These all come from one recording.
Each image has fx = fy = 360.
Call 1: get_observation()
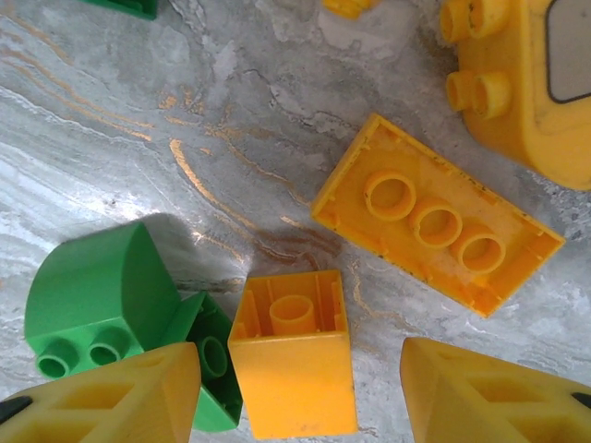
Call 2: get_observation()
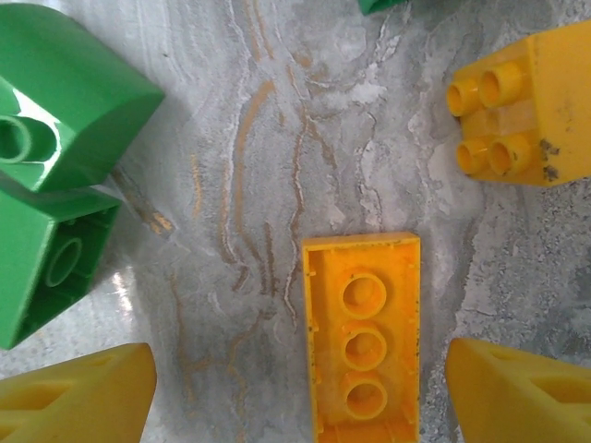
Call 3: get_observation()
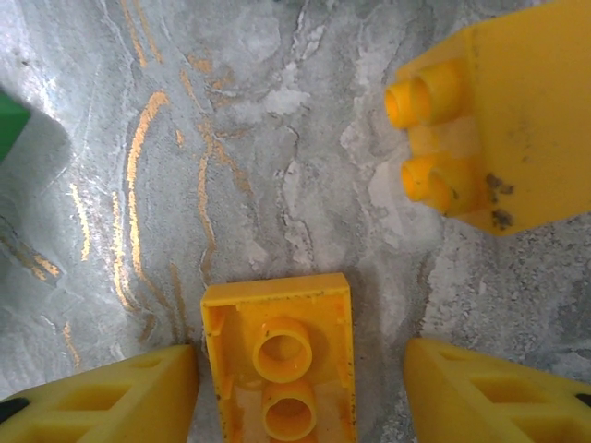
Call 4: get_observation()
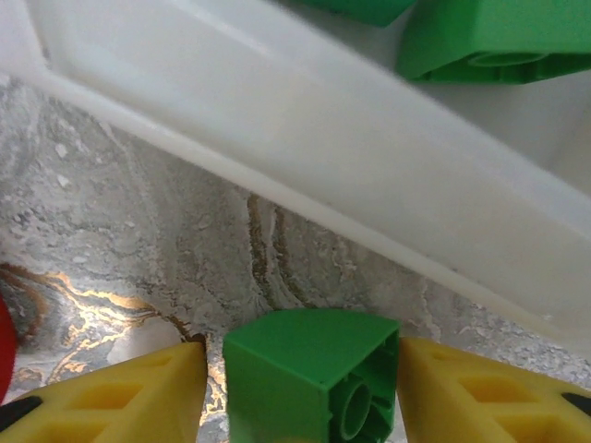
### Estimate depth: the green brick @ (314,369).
6.8cm.

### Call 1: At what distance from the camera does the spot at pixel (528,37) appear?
6.3cm.

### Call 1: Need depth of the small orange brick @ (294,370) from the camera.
9.6cm.

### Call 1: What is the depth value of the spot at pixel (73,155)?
10.7cm.

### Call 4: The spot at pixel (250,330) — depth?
8.3cm.

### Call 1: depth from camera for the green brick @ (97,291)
9.9cm.

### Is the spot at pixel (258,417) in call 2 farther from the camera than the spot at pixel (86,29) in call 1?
Yes.

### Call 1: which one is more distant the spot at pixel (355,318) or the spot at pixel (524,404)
The spot at pixel (355,318).

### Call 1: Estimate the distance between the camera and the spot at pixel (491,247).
10.3cm.

